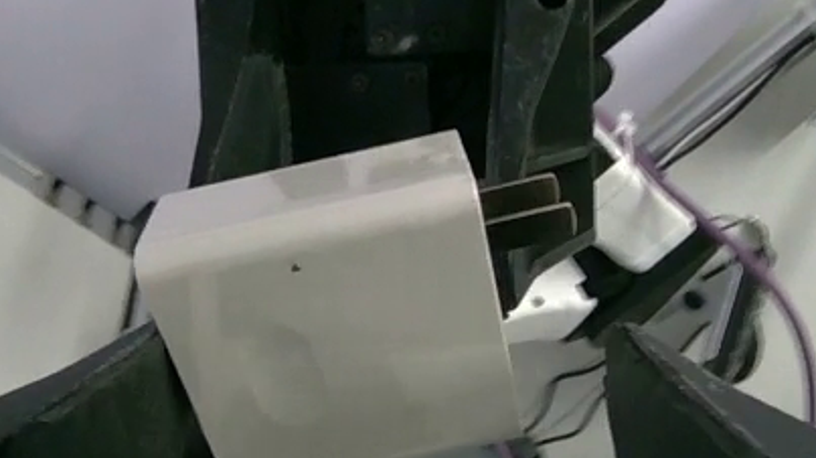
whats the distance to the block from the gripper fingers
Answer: ~2 centimeters
